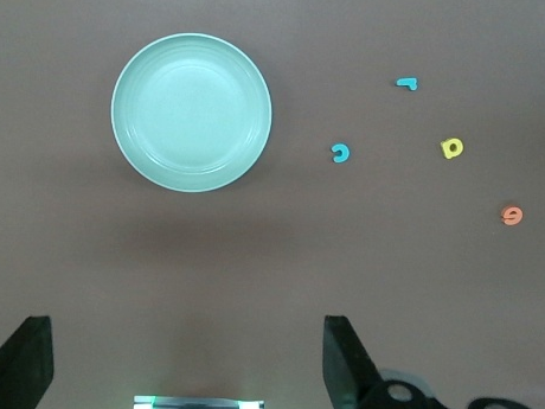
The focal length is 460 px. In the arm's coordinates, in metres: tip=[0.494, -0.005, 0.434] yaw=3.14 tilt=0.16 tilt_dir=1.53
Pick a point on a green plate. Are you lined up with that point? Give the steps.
Green plate: pixel (192, 108)
Going straight down, the gripper lands at: (211, 117)
Error right in the picture: about -0.024 m
Error up in the picture: about 0.012 m
Picture right, in the arm's axes = (cos(yaw), sin(yaw)) = (cos(3.14), sin(3.14)) = (-1.000, 0.002)
Picture up, in the arm's axes = (-sin(yaw), cos(yaw)) = (-0.002, -1.000)
Move = error right * picture right + error up * picture up = -0.024 * (-1.000, 0.002) + 0.012 * (-0.002, -1.000) = (0.024, -0.012) m
New position = tip + move = (0.494, -0.005) + (0.024, -0.012) = (0.518, -0.017) m
Length of the move = sqrt(0.024^2 + (-0.012)^2) = 0.027 m
Lined up (within 0.02 m)? 0.027 >= 0.02, so no
